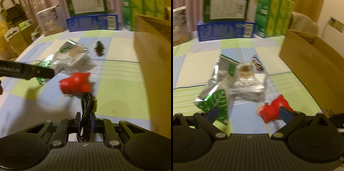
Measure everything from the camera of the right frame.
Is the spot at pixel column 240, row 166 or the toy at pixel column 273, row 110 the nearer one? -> the spot at pixel column 240, row 166
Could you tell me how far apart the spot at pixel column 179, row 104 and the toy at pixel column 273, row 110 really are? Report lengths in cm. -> roughly 22.7 cm
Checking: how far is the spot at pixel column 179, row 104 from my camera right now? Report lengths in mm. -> roughly 185 mm
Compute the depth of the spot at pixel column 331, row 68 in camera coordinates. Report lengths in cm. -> roughly 20.7 cm
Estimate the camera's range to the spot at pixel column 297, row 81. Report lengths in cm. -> roughly 33.0 cm
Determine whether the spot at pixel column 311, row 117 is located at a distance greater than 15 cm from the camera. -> nope
